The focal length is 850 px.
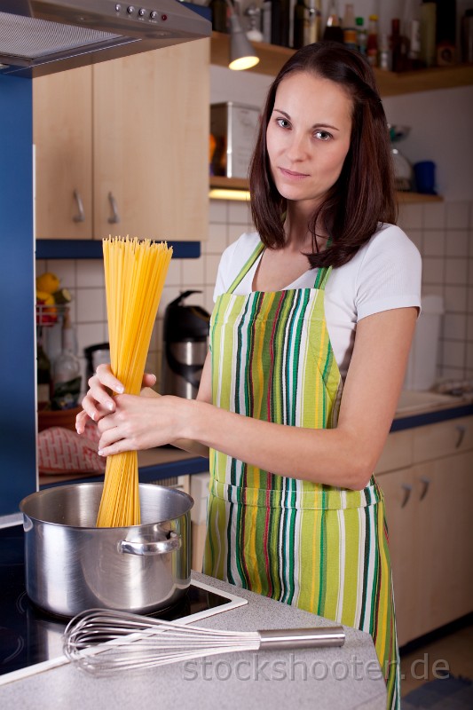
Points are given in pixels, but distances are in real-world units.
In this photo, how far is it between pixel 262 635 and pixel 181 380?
1593 millimetres

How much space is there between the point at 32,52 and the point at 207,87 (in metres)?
1.22

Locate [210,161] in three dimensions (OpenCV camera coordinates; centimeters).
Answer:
(-8, -61, 267)

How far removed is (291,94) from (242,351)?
0.40 m

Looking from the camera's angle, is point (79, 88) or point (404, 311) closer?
point (404, 311)

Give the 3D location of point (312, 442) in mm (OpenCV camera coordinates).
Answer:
(96, 110, 1074)

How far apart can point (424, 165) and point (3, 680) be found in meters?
2.90

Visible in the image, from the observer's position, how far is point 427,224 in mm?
3420

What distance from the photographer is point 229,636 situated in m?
0.86

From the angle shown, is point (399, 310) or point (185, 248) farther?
point (185, 248)

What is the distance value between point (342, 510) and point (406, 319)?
30 centimetres

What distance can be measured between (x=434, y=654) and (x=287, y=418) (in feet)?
6.12

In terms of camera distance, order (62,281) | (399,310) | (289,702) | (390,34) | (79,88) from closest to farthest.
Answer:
(289,702)
(399,310)
(79,88)
(62,281)
(390,34)

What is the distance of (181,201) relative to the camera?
7.75 feet

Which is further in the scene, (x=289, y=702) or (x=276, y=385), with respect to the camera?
(x=276, y=385)

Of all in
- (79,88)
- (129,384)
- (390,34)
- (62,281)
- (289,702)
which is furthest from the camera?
(390,34)

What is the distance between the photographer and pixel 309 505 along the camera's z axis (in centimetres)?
125

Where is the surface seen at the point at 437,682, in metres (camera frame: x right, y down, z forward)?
(0.61, 0.99, 2.59)

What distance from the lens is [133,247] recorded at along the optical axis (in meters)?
0.93

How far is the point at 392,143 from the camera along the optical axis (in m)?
3.38

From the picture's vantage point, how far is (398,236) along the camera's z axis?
1254mm

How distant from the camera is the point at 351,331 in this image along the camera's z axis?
4.17 feet

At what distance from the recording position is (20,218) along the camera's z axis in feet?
4.57
